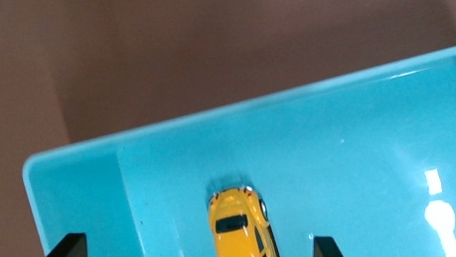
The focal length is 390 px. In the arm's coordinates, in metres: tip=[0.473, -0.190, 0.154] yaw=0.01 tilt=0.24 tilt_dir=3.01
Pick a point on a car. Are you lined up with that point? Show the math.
Car: at (251, 250)
Spot straight below the gripper: (260, 160)
Offset right in the image ~ -0.002 m
Offset up in the image ~ -0.062 m
Image right, in the arm's axes = (cos(yaw), sin(yaw)) = (cos(0.01), sin(0.01)) = (1.000, 0.010)
Image up, in the arm's axes = (-sin(yaw), cos(yaw)) = (-0.010, 1.000)
Move = offset right * image right + offset up * image up = -0.002 * (1.000, 0.010) + (-0.062) * (-0.010, 1.000) = (-0.001, -0.062) m
Goal = tip + move = (0.473, -0.190) + (-0.001, -0.062) = (0.472, -0.252) m
Distance to move = sqrt((-0.001)**2 + (-0.062)**2) = 0.062 m
Lined up (within 0.02 m)? 0.062 >= 0.02, so no
